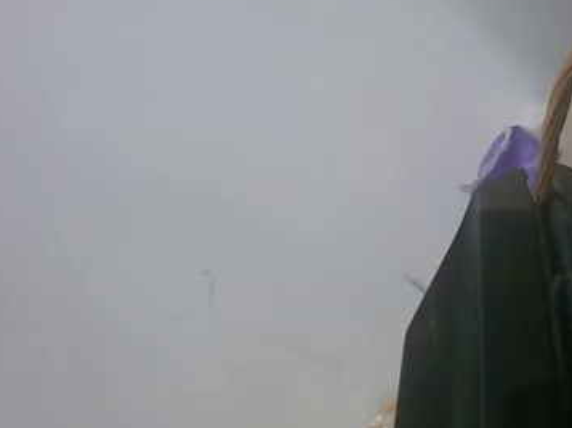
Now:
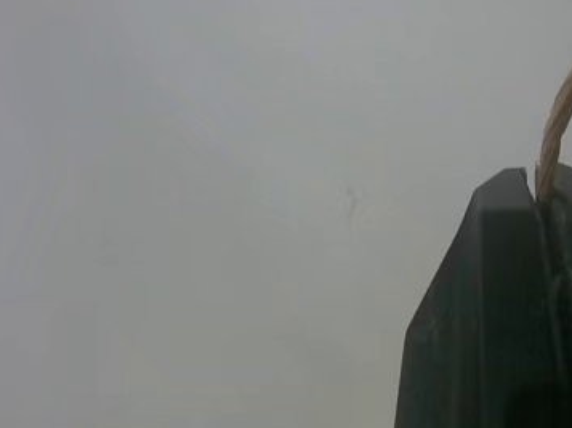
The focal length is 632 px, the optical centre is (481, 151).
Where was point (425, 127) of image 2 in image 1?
[268, 185]
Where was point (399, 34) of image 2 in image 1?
[218, 99]
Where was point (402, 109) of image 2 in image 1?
[240, 173]
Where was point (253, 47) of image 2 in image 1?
[60, 148]
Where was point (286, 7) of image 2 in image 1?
[86, 99]
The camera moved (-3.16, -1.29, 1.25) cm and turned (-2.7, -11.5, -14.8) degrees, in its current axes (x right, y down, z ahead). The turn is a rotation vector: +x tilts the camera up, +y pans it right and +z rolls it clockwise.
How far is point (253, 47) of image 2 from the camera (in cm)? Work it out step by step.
Same point in image 1: (60, 148)
Lens distortion: too large to triangulate
Depth by eye ≈ 76.9 cm
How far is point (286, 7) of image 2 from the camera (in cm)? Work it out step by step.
Same point in image 1: (86, 99)
Lens distortion: too large to triangulate
Depth by eye ≈ 78.9 cm
